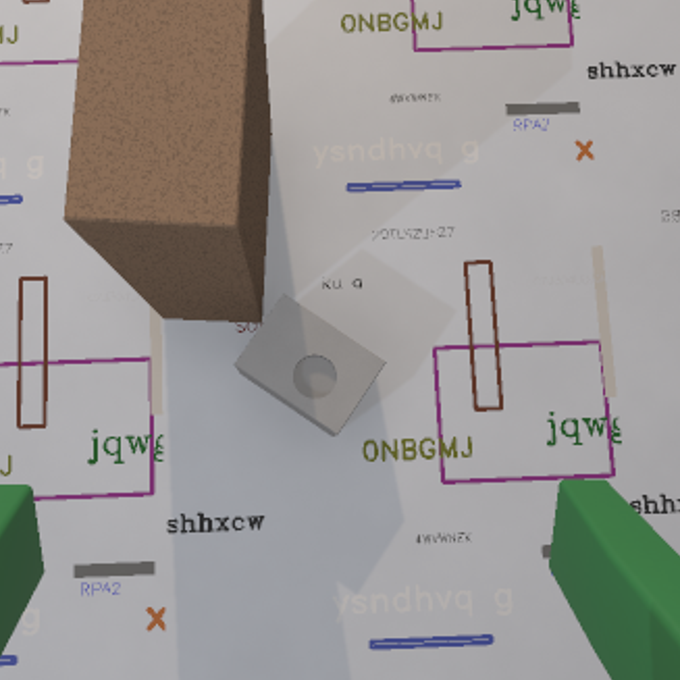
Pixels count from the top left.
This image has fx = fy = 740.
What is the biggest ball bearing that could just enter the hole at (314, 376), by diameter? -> About 22 millimeters.
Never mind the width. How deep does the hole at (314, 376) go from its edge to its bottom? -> About 5 millimeters.
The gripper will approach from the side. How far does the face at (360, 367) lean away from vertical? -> About 90 deg.
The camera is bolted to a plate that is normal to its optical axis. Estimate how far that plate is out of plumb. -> About 81 deg.
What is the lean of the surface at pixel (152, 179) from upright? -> About 90 deg.
